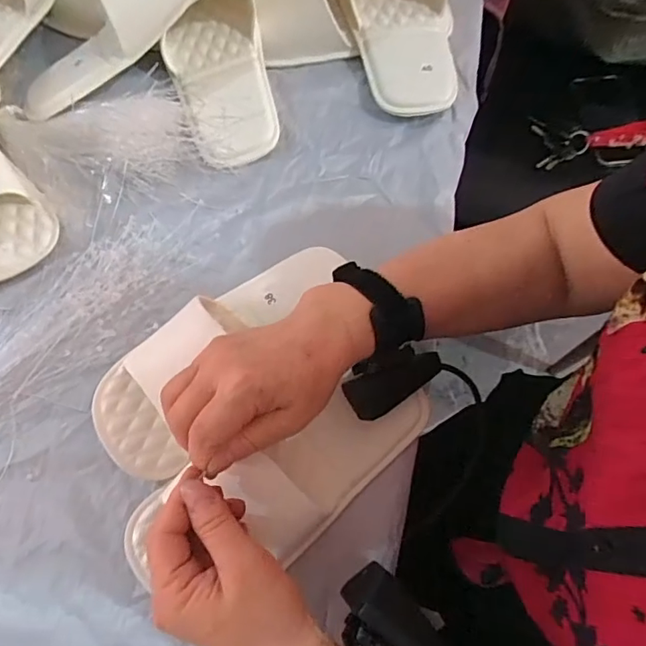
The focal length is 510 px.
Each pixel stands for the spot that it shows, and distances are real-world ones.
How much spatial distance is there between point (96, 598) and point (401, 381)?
264mm

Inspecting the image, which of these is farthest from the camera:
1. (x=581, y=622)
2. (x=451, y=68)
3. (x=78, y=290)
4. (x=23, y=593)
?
(x=451, y=68)

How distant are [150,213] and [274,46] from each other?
0.23m

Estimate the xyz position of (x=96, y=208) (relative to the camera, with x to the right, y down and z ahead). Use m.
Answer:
(-0.206, -0.103, 0.451)

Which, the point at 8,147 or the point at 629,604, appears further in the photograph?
the point at 8,147

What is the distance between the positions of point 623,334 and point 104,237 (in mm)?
397

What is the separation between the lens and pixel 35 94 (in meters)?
0.50

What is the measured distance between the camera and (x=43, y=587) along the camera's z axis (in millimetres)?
340

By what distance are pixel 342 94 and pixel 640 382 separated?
1.307ft

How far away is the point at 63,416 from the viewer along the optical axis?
38.3 cm

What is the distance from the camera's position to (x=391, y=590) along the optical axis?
0.944ft

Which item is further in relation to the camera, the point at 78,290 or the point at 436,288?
the point at 78,290

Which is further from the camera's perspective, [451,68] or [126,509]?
[451,68]

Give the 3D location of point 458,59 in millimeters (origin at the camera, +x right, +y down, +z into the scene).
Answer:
(140, -274, 552)

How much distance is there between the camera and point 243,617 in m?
0.24

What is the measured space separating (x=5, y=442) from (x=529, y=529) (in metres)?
0.38

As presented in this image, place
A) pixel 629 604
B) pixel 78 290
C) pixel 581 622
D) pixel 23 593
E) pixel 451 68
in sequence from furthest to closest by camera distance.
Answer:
1. pixel 451 68
2. pixel 78 290
3. pixel 23 593
4. pixel 581 622
5. pixel 629 604

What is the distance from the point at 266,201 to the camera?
46.9cm

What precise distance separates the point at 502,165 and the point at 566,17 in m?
0.23

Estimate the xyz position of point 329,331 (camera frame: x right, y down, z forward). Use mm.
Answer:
(4, 5, 317)

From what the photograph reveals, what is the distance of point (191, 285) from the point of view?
0.43 meters

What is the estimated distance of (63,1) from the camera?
1.788 ft

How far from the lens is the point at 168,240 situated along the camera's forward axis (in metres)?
0.45
